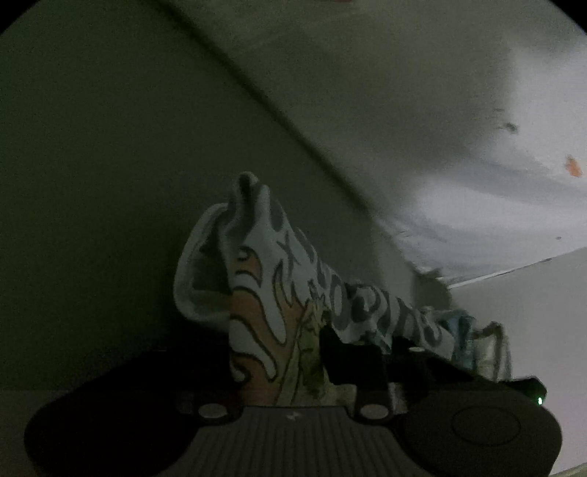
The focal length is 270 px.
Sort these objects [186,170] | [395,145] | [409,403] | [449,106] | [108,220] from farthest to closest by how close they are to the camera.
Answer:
[395,145] > [449,106] > [186,170] > [108,220] > [409,403]

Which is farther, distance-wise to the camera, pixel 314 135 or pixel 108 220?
pixel 314 135

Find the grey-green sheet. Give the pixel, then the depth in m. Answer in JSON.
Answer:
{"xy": [110, 165], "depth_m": 0.156}

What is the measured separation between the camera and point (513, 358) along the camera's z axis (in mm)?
601

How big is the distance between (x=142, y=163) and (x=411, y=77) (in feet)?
1.068

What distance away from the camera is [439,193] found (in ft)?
1.516

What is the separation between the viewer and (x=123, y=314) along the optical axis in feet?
0.466

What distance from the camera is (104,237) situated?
0.143 metres

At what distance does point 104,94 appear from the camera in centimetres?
15.5

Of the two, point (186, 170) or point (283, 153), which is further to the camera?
point (283, 153)

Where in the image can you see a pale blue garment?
(279, 294)

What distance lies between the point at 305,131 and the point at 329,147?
0.051 m

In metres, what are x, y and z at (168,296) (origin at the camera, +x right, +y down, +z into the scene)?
(-0.083, 0.024, 0.173)

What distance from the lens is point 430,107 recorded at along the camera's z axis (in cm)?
30.1

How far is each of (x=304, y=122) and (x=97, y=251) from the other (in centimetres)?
35.3

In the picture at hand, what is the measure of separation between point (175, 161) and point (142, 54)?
144 mm

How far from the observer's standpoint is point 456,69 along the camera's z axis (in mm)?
235

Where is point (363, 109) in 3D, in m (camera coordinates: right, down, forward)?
(0.104, -0.216, 0.340)

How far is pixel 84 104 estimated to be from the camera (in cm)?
13.8
